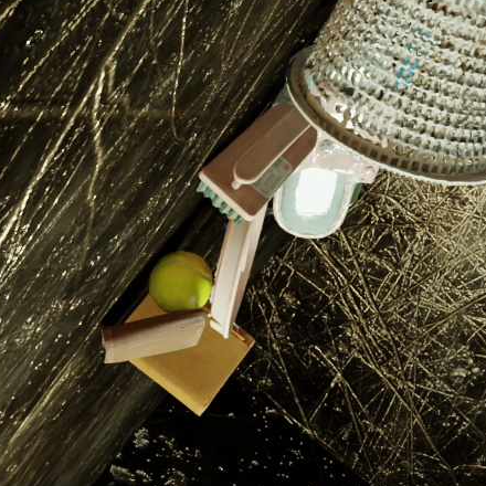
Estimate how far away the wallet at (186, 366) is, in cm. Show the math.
Edge pixels: (134, 310), (228, 378)
Real size across the view: about 13.1 cm
Size in the image = sqrt((228 - 134)^2 + (378 - 310)^2) = 116 px
Focal length: about 1010 px
Depth = focal length * real size / size in the image = 1010 * 13.1 / 116 = 114.1 cm
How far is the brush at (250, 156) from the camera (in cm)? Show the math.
Edge pixels: (304, 116), (215, 206)
Real size across the view: about 11.8 cm
Size in the image = sqrt((304 - 215)^2 + (206 - 116)^2) = 127 px
Depth = focal length * real size / size in the image = 1010 * 11.8 / 127 = 93.8 cm
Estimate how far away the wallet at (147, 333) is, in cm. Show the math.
Edge pixels: (102, 346), (205, 324)
Real size across the view: about 10.7 cm
Size in the image = sqrt((205 - 102)^2 + (346 - 324)^2) = 105 px
Depth = focal length * real size / size in the image = 1010 * 10.7 / 105 = 102.9 cm
